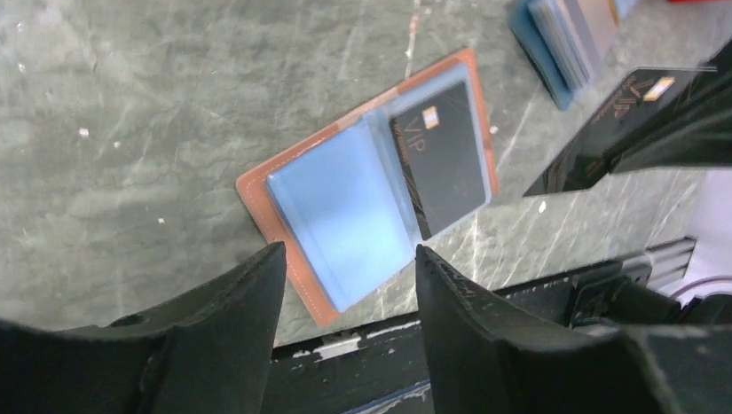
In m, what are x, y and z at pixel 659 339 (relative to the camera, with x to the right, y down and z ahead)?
(0.026, 0.012, 0.033)

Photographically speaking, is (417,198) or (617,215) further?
(617,215)

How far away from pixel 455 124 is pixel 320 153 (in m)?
0.09

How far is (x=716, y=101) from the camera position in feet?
0.59

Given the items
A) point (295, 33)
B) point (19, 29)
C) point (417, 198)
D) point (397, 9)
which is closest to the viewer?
point (19, 29)

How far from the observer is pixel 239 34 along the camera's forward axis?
16.1cm

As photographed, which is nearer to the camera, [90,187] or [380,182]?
[90,187]

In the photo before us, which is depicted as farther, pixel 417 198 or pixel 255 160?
pixel 417 198

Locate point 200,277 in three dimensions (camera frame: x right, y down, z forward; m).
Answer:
(-0.079, 0.034, 0.183)

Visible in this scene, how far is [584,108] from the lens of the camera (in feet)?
1.07

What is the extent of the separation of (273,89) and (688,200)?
0.64 m

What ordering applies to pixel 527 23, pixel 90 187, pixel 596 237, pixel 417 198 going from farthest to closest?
pixel 596 237 → pixel 527 23 → pixel 417 198 → pixel 90 187

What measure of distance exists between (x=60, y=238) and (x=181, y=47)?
0.09m

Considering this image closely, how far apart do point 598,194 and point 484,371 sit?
15.35 inches

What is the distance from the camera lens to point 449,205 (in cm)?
24.4

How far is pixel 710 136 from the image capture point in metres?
0.19

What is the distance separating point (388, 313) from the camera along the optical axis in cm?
26.4

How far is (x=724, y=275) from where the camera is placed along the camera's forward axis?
0.61 m

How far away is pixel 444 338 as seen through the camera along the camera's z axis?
0.10 m

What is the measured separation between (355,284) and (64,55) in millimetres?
167

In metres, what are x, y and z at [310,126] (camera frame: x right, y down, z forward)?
(-0.028, -0.040, 0.192)

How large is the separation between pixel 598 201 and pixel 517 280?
131 mm

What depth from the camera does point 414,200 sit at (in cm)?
22.9
